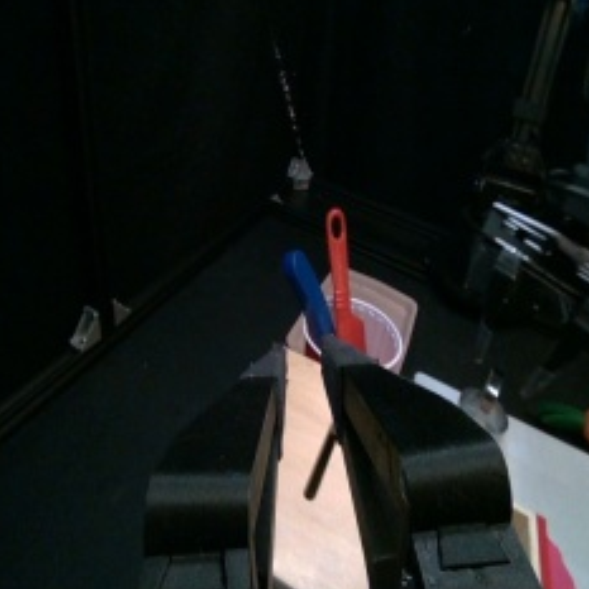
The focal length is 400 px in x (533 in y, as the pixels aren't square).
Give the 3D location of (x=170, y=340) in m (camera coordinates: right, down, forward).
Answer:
(-0.171, 0.047, 0.547)

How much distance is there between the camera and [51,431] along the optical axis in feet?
1.39

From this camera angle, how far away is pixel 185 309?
59.7 centimetres

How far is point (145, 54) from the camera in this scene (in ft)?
1.61

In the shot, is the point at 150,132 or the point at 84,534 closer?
the point at 84,534

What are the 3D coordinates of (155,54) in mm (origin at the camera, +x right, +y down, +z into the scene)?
(-178, -231, 507)

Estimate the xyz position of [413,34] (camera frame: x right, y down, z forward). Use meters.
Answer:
(0.248, -0.407, 0.818)

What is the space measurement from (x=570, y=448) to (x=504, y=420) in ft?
0.30

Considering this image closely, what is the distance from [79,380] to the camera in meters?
0.48

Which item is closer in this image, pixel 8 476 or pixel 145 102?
pixel 8 476

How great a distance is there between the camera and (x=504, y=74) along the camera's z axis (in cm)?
77.4

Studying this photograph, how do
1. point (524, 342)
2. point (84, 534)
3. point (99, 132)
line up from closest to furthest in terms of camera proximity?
point (84, 534) → point (99, 132) → point (524, 342)

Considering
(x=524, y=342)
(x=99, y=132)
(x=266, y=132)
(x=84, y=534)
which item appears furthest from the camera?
(x=266, y=132)

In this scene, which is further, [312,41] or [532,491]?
[312,41]

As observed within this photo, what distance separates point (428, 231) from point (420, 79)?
0.24 metres

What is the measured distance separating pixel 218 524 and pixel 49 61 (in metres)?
0.45

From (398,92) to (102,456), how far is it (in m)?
0.78

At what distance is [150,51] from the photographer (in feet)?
1.63

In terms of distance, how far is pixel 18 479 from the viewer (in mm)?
383

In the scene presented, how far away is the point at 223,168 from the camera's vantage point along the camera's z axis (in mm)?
703

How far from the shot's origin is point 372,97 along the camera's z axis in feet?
2.92

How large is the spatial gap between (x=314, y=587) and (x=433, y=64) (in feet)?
2.68

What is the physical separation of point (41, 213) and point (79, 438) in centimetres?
18.7
